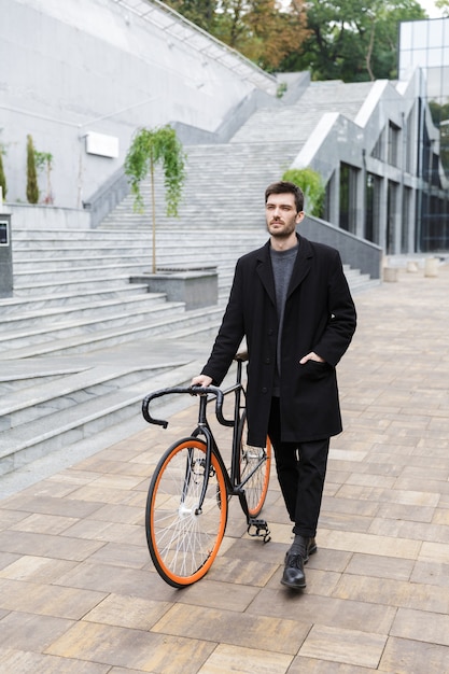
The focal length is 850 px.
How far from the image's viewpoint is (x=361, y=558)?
4414 millimetres

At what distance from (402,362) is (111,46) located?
20.1 meters

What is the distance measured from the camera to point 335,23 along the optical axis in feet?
195

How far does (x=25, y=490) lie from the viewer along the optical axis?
18.1ft

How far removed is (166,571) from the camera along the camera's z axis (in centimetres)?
386

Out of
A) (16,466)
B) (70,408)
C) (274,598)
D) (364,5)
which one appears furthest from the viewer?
(364,5)

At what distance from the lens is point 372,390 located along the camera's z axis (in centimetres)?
891

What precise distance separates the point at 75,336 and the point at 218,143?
2393 centimetres

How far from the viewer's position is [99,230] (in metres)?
17.3

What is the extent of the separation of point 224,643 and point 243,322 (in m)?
1.56

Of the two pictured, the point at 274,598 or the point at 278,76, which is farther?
the point at 278,76

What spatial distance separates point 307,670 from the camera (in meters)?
3.25

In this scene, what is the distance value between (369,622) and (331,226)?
19.8m

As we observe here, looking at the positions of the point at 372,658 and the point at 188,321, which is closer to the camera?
the point at 372,658

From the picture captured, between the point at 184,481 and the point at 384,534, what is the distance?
1.39 metres

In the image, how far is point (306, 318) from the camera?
13.4 ft

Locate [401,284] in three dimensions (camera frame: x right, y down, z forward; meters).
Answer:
(5.23, -1.55, 25.30)

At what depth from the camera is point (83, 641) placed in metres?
3.49

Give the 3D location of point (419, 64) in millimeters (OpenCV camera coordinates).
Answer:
(10667, -14940, 46719)

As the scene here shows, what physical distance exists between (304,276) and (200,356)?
6144 millimetres

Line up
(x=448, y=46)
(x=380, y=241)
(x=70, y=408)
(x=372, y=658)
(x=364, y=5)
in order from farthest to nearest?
(x=364, y=5) > (x=448, y=46) > (x=380, y=241) > (x=70, y=408) > (x=372, y=658)

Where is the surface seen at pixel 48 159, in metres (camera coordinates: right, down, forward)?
(-4.72, -4.76, 22.94)

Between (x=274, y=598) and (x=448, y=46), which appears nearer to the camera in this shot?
(x=274, y=598)
